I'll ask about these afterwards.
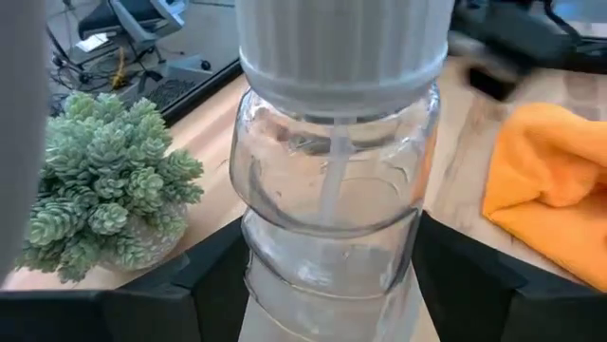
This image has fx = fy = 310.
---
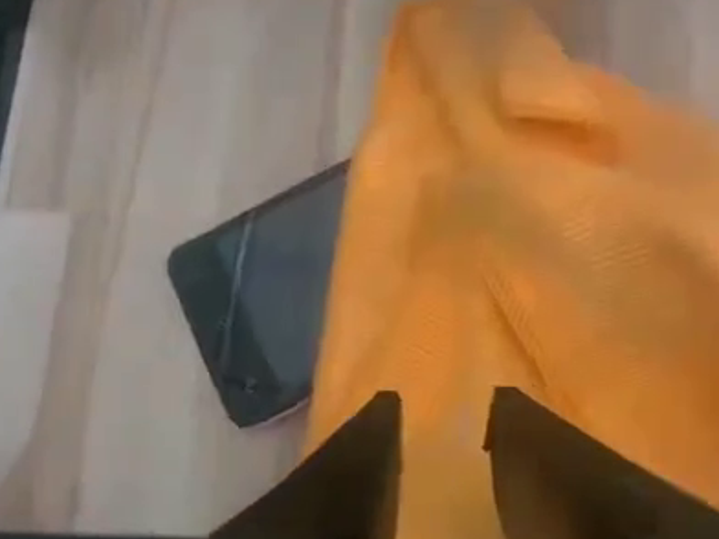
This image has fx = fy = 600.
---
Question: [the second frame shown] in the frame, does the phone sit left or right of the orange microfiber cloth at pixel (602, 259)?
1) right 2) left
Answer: 2

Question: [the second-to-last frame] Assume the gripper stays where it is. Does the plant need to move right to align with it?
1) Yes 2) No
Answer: 1

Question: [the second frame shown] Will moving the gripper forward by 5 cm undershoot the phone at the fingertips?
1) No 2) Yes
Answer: 2

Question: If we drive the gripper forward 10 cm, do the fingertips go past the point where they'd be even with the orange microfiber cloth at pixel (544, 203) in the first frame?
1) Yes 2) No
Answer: 2

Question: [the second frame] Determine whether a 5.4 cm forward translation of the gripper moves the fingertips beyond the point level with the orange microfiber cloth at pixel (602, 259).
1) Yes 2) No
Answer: 2

